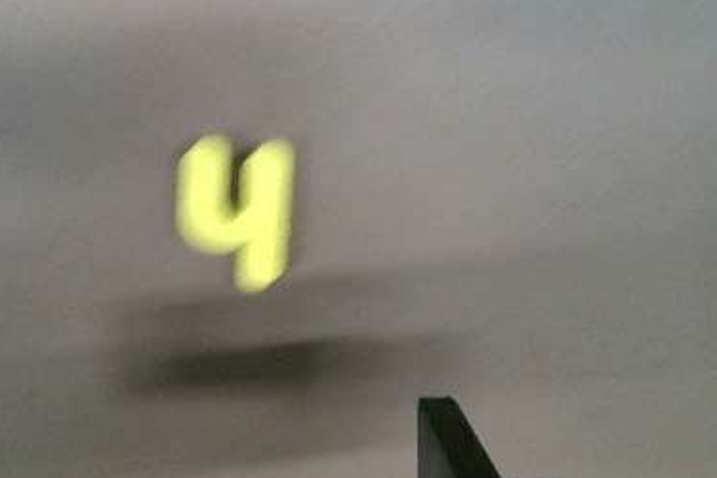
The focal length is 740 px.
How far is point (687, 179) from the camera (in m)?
0.17
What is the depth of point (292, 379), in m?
0.18
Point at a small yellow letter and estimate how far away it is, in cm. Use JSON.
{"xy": [252, 229], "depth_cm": 17.1}
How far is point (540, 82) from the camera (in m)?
0.17
